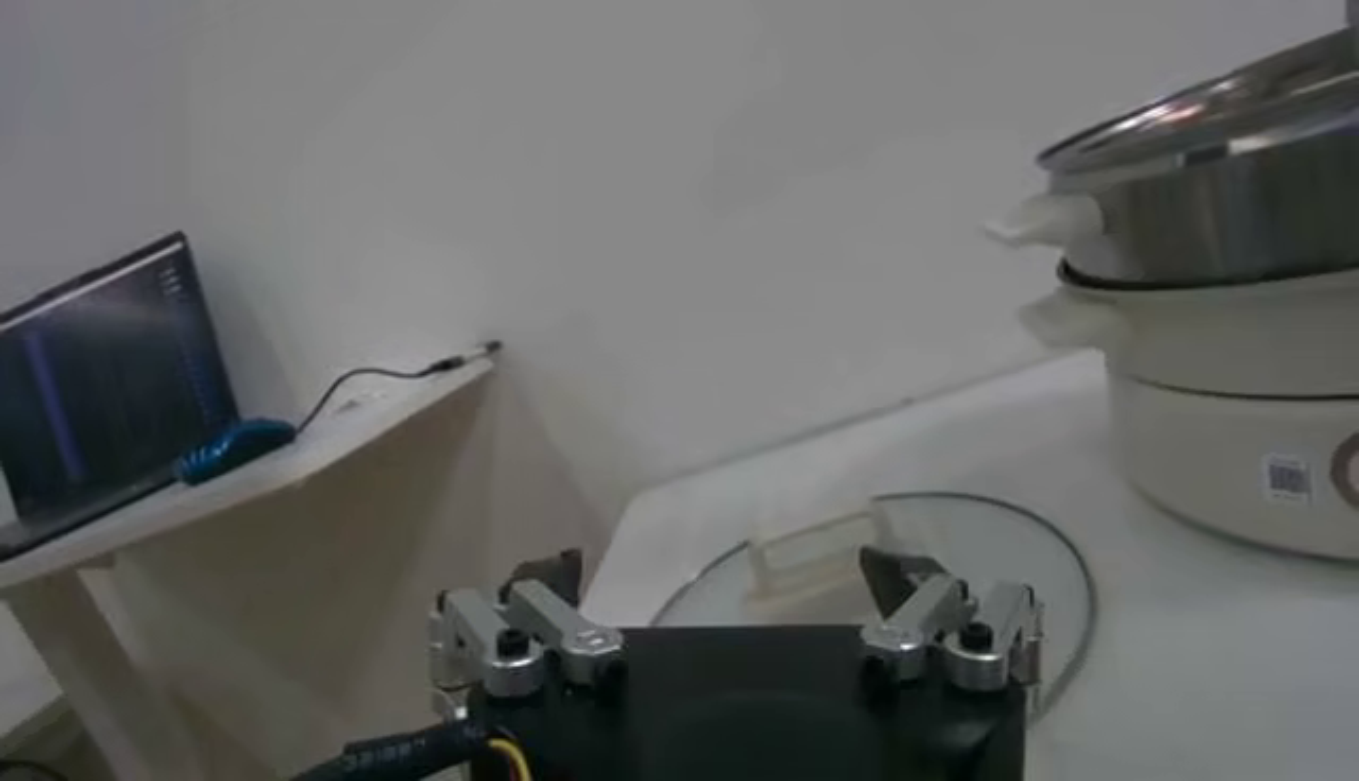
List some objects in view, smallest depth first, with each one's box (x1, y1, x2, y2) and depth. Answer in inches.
stainless steel steamer pot: [990, 30, 1359, 289]; 11.0 in
white electric cooker: [987, 30, 1359, 560]; 11.9 in
glass pot lid: [654, 492, 1096, 698]; 17.1 in
glass pot lid: [1038, 28, 1359, 174]; 18.5 in
blue computer mouse: [174, 418, 297, 486]; 22.4 in
black laptop: [0, 233, 238, 560]; 31.8 in

